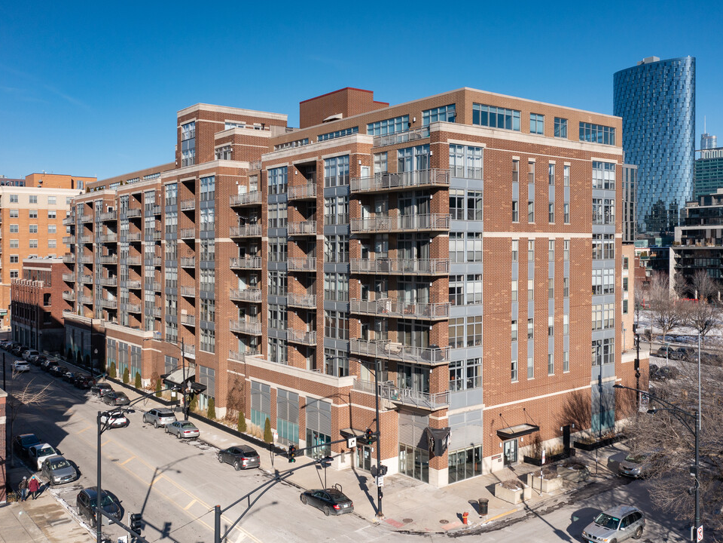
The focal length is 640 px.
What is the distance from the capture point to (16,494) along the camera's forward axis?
40.0 metres

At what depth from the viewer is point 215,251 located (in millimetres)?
62421

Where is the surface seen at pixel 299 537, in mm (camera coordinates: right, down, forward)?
(-3334, 14226, 34399)

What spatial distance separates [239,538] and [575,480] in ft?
75.3

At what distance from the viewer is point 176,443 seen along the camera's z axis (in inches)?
2066

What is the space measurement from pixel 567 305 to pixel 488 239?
35.3 ft

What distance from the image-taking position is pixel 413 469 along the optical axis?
43767 millimetres

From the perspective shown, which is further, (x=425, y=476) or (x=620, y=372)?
(x=620, y=372)

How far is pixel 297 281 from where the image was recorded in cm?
5456

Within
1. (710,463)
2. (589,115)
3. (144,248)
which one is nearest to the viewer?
(710,463)

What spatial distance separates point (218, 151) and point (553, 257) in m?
35.6

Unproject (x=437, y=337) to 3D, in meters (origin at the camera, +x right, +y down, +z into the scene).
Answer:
(5.04, 4.39, 42.91)

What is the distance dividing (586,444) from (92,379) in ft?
179

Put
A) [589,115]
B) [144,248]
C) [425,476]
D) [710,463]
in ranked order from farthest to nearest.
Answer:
[144,248] → [589,115] → [425,476] → [710,463]

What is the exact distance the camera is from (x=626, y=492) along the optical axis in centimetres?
4194

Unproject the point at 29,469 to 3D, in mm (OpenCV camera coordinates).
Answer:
(-23946, 14265, 46082)

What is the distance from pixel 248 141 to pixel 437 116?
2323cm

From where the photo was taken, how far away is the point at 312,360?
54577 millimetres

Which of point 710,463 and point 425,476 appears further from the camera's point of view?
point 425,476

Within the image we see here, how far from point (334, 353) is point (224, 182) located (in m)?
21.2

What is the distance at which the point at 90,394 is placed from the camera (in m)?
70.9

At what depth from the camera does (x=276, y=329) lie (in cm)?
5688

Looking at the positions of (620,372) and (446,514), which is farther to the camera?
(620,372)
